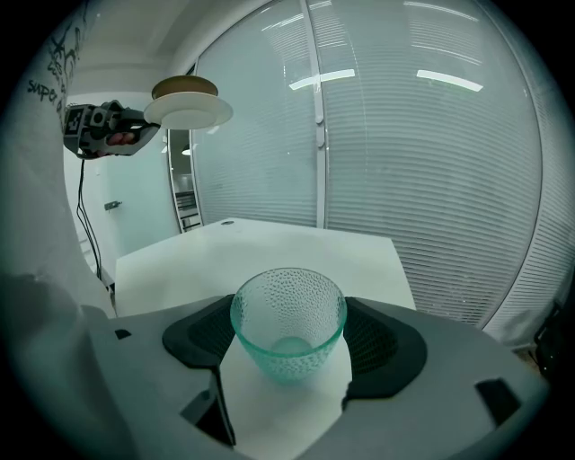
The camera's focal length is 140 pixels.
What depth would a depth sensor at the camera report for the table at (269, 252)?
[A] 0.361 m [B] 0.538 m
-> [A]
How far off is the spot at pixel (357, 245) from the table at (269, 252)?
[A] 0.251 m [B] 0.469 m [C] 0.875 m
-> [A]
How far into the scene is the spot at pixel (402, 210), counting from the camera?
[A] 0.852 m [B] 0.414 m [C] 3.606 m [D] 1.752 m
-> [B]
